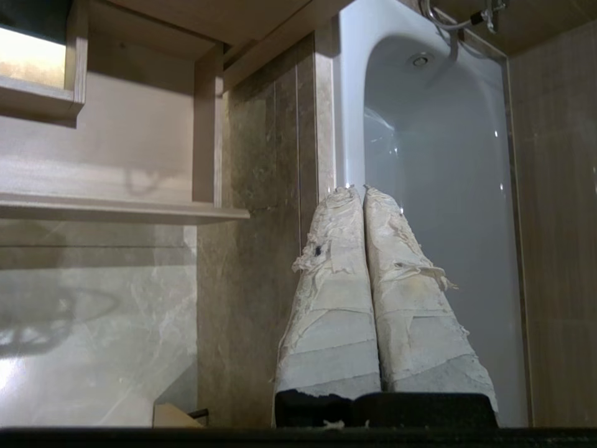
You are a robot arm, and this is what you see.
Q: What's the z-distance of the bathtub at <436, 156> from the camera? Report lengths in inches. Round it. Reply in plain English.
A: The bathtub at <436, 156> is at a depth of 45 inches.
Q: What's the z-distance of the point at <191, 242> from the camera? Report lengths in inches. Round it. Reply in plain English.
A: The point at <191, 242> is at a depth of 42 inches.
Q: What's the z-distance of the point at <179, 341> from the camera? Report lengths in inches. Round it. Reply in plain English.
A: The point at <179, 341> is at a depth of 41 inches.
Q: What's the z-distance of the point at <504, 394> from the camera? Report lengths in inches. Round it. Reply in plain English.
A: The point at <504, 394> is at a depth of 41 inches.
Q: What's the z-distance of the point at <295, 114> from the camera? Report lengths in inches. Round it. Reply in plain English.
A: The point at <295, 114> is at a depth of 29 inches.
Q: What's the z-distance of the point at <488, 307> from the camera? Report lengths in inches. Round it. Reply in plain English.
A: The point at <488, 307> is at a depth of 42 inches.
